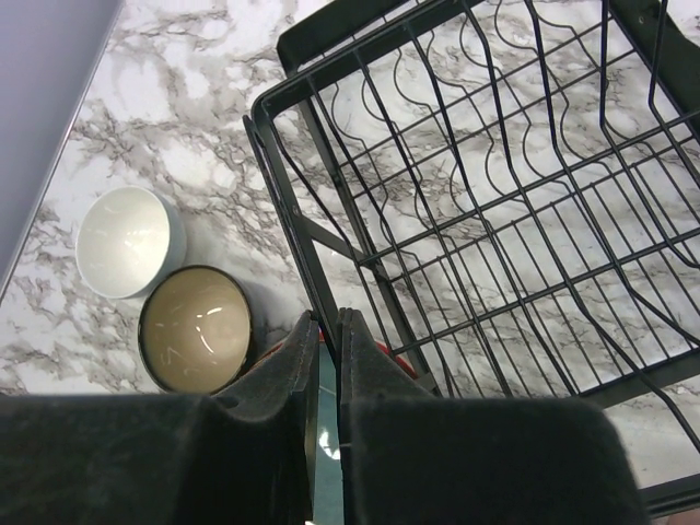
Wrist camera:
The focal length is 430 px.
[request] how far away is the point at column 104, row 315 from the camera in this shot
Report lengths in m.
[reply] About 0.506 meters from the camera.
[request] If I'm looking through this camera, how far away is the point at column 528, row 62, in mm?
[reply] That's 404 millimeters.
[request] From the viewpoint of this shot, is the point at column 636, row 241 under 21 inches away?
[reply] yes
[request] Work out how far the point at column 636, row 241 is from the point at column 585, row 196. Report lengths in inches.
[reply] ~2.2 inches
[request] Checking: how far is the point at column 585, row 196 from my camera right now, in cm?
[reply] It's roughly 37.8 centimeters from the lens.
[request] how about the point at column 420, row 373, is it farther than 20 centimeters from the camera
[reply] yes
